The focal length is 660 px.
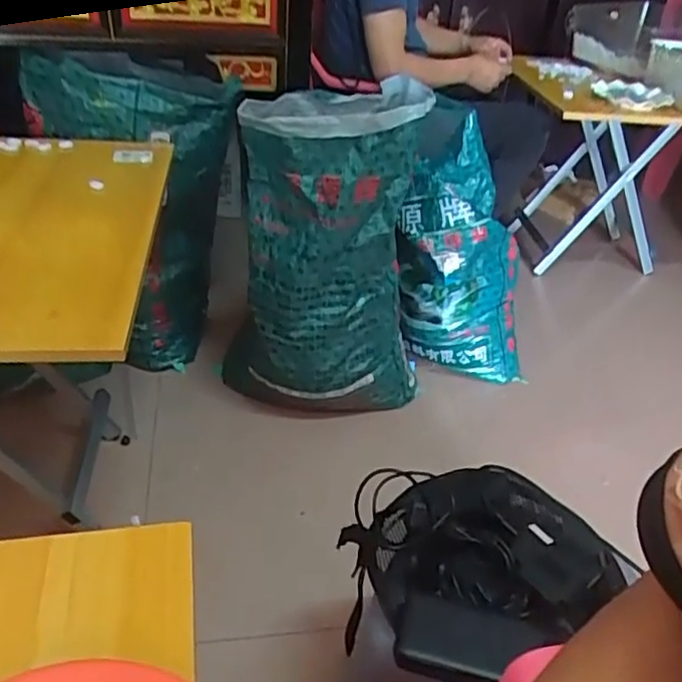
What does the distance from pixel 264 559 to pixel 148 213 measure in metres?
0.62

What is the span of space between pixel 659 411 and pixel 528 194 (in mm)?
637

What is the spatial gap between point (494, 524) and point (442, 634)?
0.12 metres

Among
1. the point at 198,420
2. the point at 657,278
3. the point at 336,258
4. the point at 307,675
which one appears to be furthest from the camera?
the point at 657,278

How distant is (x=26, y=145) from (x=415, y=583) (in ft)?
2.69

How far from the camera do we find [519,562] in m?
0.65

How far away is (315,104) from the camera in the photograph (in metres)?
0.99

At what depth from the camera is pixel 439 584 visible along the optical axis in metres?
0.66

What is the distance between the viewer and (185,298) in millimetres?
1302

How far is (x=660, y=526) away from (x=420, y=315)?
960 millimetres

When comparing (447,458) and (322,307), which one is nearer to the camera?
(322,307)

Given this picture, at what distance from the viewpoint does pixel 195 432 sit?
121.6cm

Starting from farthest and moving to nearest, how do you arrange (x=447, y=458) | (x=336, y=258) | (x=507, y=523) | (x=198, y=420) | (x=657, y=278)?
1. (x=657, y=278)
2. (x=447, y=458)
3. (x=198, y=420)
4. (x=336, y=258)
5. (x=507, y=523)

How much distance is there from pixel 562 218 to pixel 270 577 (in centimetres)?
128.4

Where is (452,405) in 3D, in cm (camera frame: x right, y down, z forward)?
(22.8, 13.2, 135.7)

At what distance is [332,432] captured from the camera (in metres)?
1.25

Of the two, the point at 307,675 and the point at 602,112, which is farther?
the point at 602,112

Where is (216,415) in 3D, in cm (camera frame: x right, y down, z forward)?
(-23.3, 13.9, 123.9)

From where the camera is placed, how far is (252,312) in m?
1.13

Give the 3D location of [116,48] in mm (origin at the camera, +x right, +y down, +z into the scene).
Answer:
(-342, -446, 1015)

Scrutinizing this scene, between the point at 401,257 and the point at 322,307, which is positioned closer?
the point at 322,307

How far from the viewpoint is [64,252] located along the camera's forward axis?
43.12 inches

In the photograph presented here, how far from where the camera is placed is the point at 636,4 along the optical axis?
146.8cm
